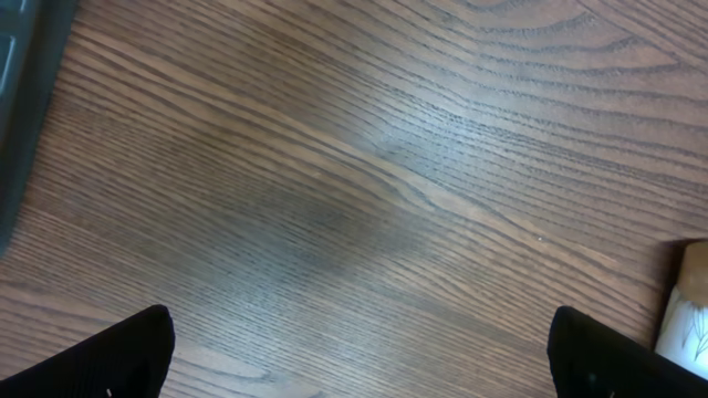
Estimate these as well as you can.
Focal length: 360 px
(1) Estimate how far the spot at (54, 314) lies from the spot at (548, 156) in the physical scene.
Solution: 32.7 cm
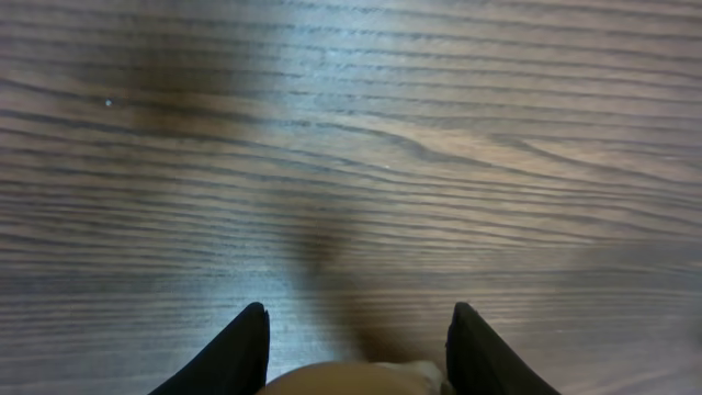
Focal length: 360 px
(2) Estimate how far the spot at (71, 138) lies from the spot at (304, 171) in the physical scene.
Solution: 8.2 cm
